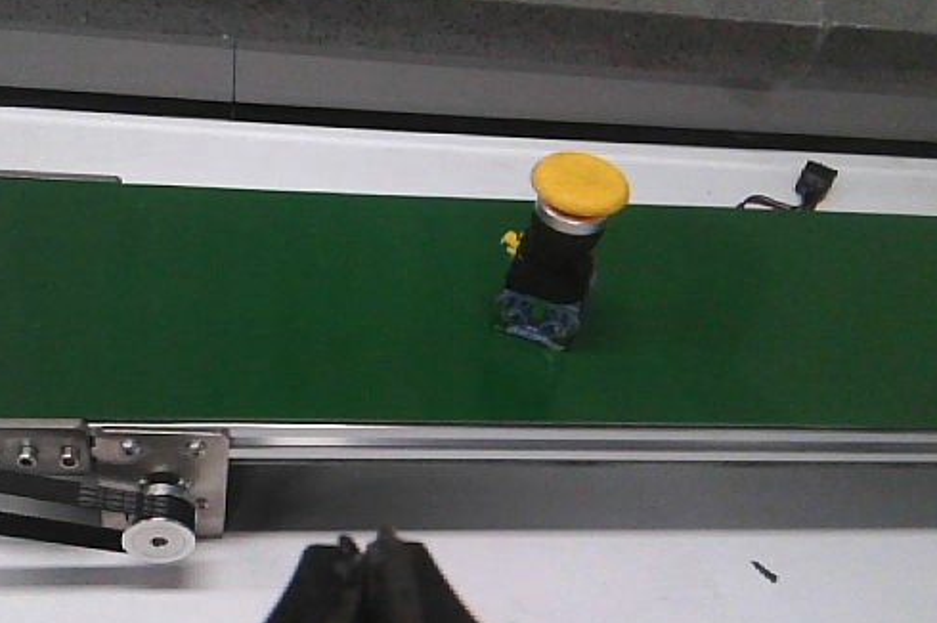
Can you tell whether the yellow cap is broader than 5 cm?
[A] No
[B] Yes
Answer: A
Distance of the green conveyor belt from the lens?
[A] 38.8 cm
[B] 58.8 cm
Answer: A
